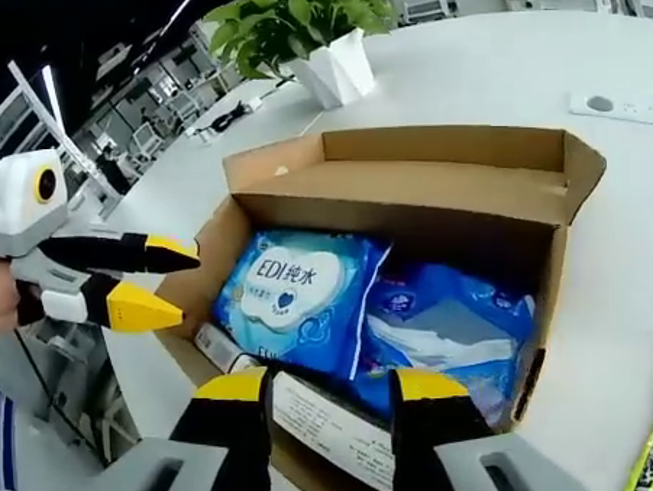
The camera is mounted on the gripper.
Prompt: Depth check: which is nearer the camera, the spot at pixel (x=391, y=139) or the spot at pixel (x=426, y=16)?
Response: spot at pixel (x=391, y=139)

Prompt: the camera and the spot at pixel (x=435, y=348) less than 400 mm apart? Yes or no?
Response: yes

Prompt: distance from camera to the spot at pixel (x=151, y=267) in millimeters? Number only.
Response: 217

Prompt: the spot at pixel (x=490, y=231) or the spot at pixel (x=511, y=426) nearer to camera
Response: spot at pixel (x=511, y=426)

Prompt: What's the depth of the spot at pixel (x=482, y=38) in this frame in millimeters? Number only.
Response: 492

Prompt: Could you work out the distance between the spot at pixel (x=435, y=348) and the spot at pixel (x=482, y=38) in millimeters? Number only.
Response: 677

